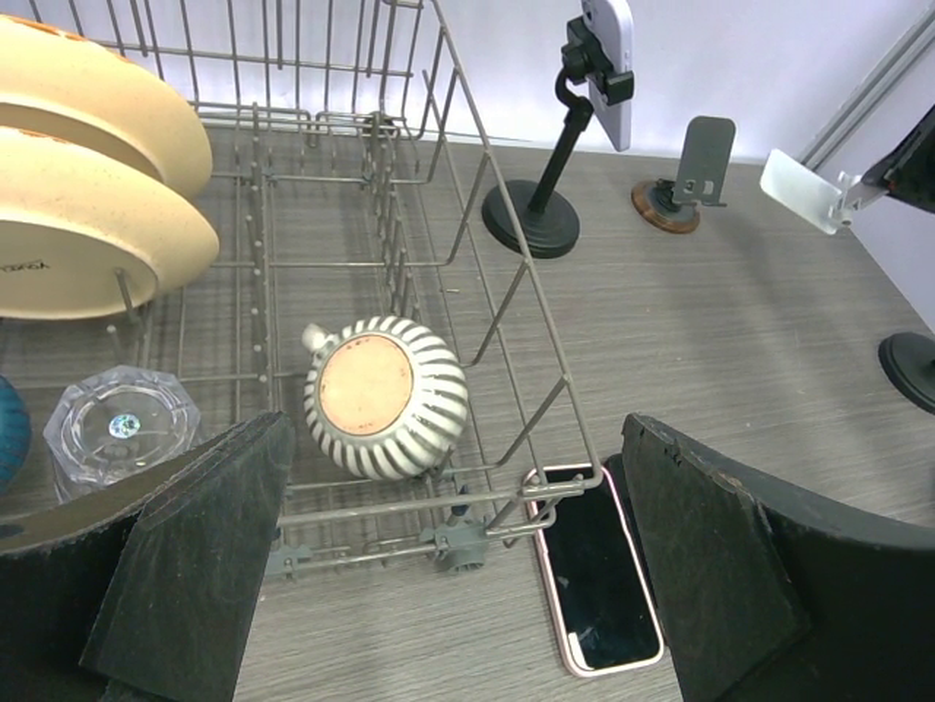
Does the end effector need a leftward or rightward shift to align with the striped pot at <384, 383>?
A. right
B. left
B
Does the end effector need a leftward or rightward shift to align with the plate at <69, 88>?
A. left
B. right
A
Does the end effector need a leftward or rightward shift to align with the phone at <605, 620>?
A. right
B. left
A
what's the forward distance to the striped pot at <384, 383> from the fingertips along the tool axis
A. 23.5 centimetres
B. 5.5 centimetres
C. 11.4 centimetres
C
Advance the TCP 50 centimetres along its approach direction: would it remain short of the plate at <69, 88>?
A. Yes
B. No
B
How far is the phone at <605, 620> in front of your fingers, counting only the gripper's forward direction?
A. 3.1 centimetres
B. 1.9 centimetres
A
